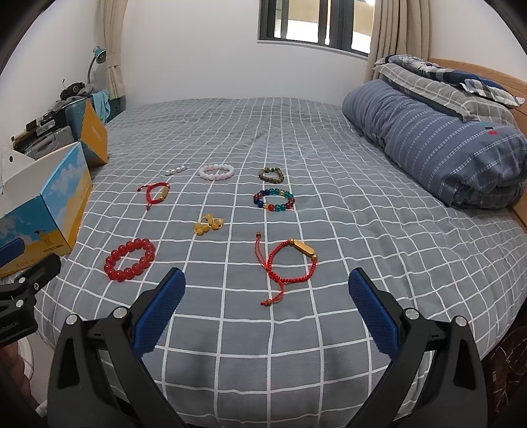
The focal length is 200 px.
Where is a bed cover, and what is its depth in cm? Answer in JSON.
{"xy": [302, 361], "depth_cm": 14.6}
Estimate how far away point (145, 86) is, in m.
0.997
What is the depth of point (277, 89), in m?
1.071
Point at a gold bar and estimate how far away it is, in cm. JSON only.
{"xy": [304, 249], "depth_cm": 25.6}
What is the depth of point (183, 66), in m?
0.953
